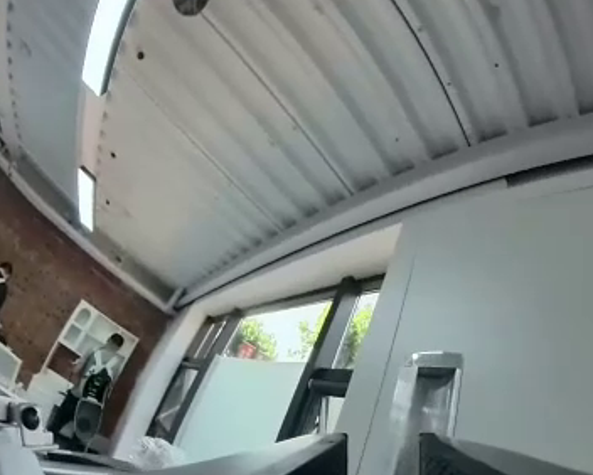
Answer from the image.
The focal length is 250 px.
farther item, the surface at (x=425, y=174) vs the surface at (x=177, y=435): surface at (x=177, y=435)
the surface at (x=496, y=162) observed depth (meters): 0.85
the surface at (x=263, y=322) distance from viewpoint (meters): 2.33
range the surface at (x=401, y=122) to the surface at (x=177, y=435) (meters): 3.01
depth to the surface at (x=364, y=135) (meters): 1.31
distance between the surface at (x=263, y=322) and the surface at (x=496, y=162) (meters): 2.16
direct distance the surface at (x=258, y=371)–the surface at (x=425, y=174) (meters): 1.70
